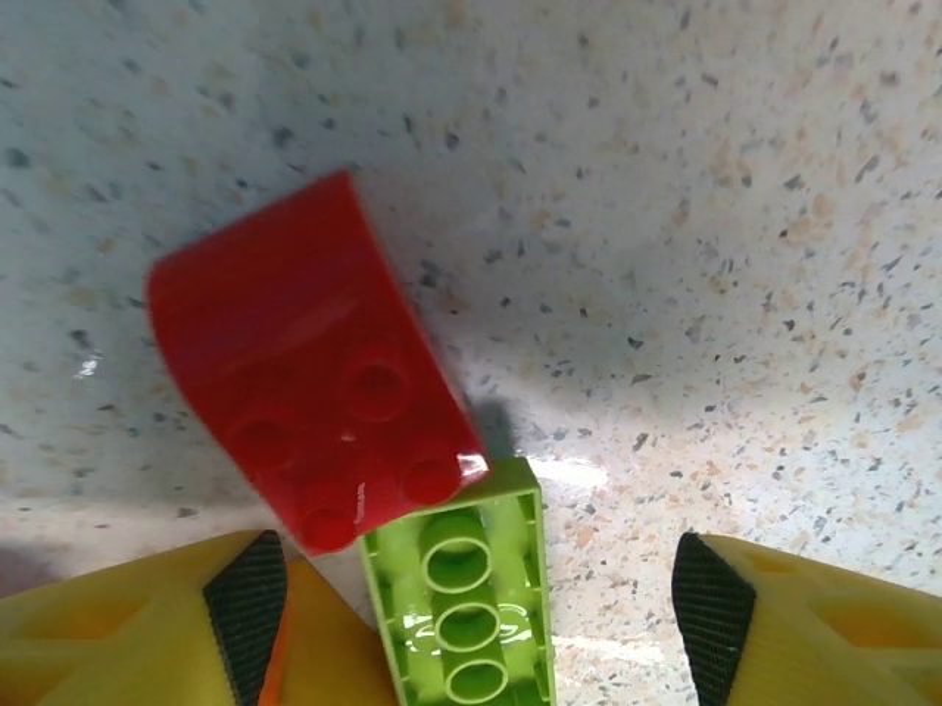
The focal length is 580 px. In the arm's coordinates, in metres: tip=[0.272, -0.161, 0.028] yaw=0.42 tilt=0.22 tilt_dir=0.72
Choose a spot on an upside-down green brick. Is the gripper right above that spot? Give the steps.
Upside-down green brick: at (464, 605)
Where the gripper would land: (469, 529)
Gap right in the image ≈ -0.001 m
Gap up in the image ≈ -0.017 m
Image right, in the arm's axes = (cos(yaw), sin(yaw)) = (cos(0.42), sin(0.42)) = (0.913, 0.408)
Image up, in the arm's axes = (-sin(yaw), cos(yaw)) = (-0.408, 0.913)
Move = gap right × image right + gap up × image up = -0.001 × (0.913, 0.408) + (-0.017) × (-0.408, 0.913) = (0.006, -0.016) m
Target = tip + move = (0.272, -0.161) + (0.006, -0.016) = (0.278, -0.177) m
Distance to move = √(0.006² + (-0.016)²) = 0.017 m
Lined up (within 0.02 m)? 0.017 < 0.02, so yes
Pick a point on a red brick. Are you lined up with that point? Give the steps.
Red brick: at (302, 412)
Where the gripper would land: (469, 529)
Gap right in the image ≈ -0.024 m
Gap up in the image ≈ 0.029 m
Image right, in the arm's axes = (cos(yaw), sin(yaw)) = (cos(0.42), sin(0.42)) = (0.913, 0.408)
Image up, in the arm's axes = (-sin(yaw), cos(yaw)) = (-0.408, 0.913)
Move = gap right × image right + gap up × image up = -0.024 × (0.913, 0.408) + 0.029 × (-0.408, 0.913) = (-0.034, 0.017) m
Target = tip + move = (0.272, -0.161) + (-0.034, 0.017) = (0.238, -0.144) m
Distance to move = √((-0.034)² + 0.017²) = 0.038 m
Lined up (within 0.02 m)? 0.038 ≥ 0.02, so no
